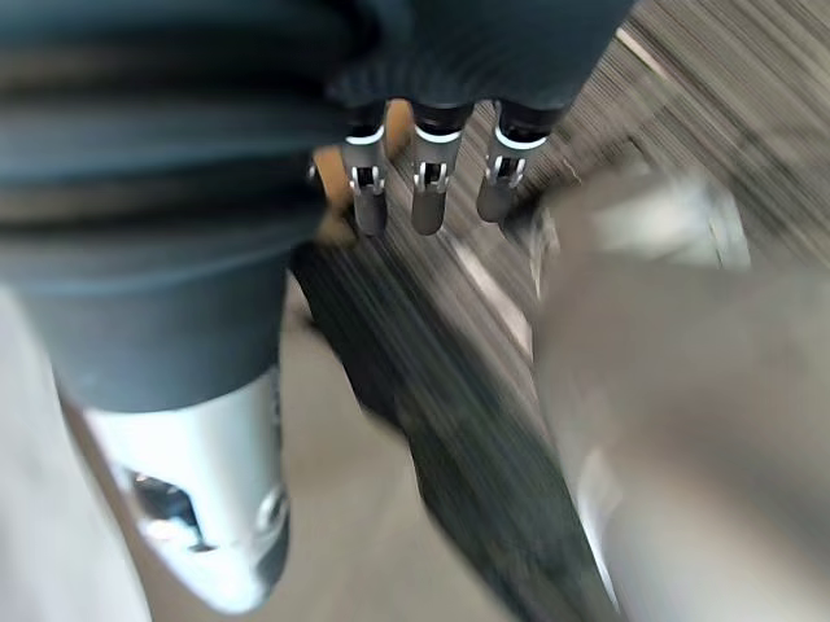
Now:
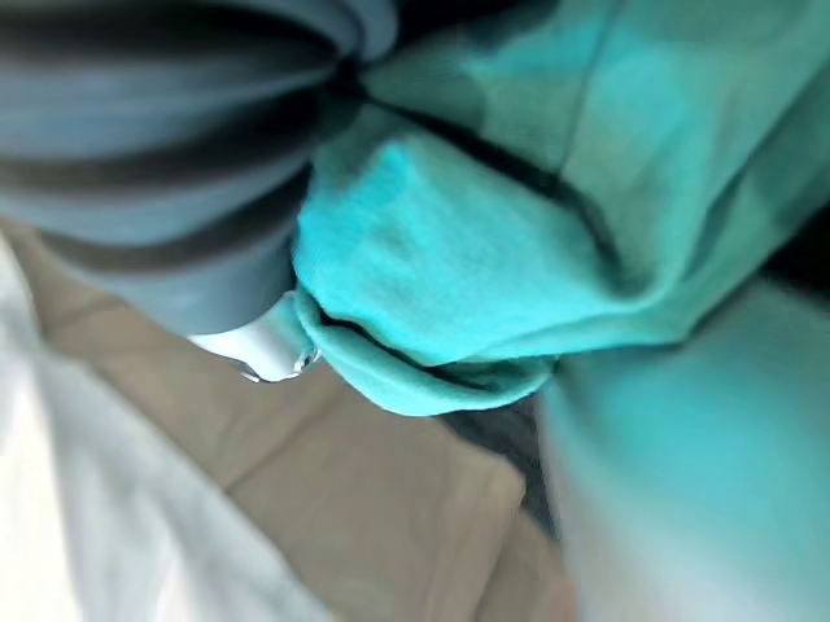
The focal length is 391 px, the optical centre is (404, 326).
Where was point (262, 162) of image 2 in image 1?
moved
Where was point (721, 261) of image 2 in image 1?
out of view
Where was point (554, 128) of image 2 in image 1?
out of view
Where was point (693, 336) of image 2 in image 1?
out of view
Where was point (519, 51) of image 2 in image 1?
out of view
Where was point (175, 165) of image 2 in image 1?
moved
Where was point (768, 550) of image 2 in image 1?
out of view
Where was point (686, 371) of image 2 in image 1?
out of view
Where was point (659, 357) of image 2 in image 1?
out of view
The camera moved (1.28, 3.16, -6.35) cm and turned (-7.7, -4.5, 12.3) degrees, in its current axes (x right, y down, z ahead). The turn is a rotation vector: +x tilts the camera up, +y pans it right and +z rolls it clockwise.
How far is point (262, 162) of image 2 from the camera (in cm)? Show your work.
Same point in image 1: it moved, so can't triangulate
Estimated depth ≈ 6.5 cm
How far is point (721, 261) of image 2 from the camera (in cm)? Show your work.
Same point in image 1: out of view, so can't triangulate
Estimated depth ≈ 7.7 cm
